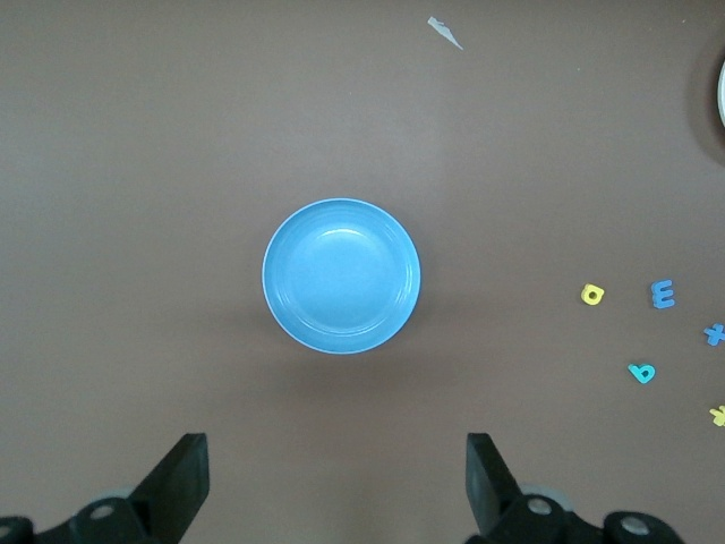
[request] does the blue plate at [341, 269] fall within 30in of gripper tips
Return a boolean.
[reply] true
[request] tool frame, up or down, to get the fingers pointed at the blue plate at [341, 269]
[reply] up
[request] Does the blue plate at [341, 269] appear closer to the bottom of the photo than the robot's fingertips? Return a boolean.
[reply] false
